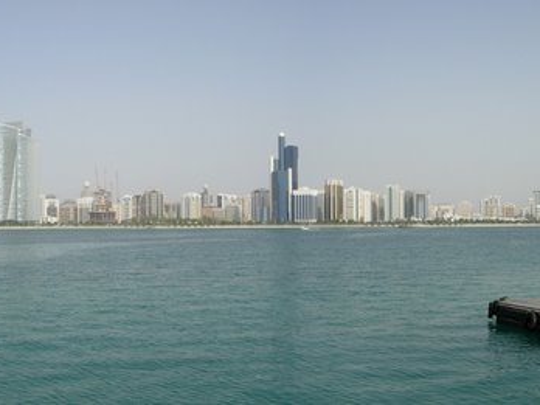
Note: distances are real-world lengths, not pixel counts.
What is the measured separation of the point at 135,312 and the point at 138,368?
13.4 meters

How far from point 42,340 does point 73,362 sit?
4.76 m

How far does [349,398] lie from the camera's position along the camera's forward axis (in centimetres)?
2120

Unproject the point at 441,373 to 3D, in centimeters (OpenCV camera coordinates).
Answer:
(403, 401, 2361)

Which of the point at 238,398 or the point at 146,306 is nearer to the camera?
the point at 238,398

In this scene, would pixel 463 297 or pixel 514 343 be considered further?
pixel 463 297

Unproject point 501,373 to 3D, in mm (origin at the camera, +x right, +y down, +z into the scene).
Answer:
(5425, 3989, 23438)

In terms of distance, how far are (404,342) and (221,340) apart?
548cm

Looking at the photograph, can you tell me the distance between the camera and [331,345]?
2854 cm

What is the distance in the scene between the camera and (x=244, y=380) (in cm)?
2339

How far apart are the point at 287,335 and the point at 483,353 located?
680cm

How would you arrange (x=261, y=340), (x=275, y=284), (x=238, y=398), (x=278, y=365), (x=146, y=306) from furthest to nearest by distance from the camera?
1. (x=275, y=284)
2. (x=146, y=306)
3. (x=261, y=340)
4. (x=278, y=365)
5. (x=238, y=398)

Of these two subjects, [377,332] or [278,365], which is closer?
[278,365]

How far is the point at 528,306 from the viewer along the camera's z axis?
2965cm

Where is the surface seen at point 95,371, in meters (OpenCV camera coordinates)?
(-4.21, 4.09, 24.56)

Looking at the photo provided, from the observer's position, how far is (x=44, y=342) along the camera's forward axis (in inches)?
1187

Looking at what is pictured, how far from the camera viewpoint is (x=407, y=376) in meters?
23.2

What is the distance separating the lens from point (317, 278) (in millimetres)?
58003

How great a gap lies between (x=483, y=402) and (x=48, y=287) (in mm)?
35200

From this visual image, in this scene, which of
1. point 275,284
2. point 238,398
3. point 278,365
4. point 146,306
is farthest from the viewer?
point 275,284

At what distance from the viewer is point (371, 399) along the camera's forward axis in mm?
20831

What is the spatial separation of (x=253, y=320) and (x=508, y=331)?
31.7 ft

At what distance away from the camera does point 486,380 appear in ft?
74.0
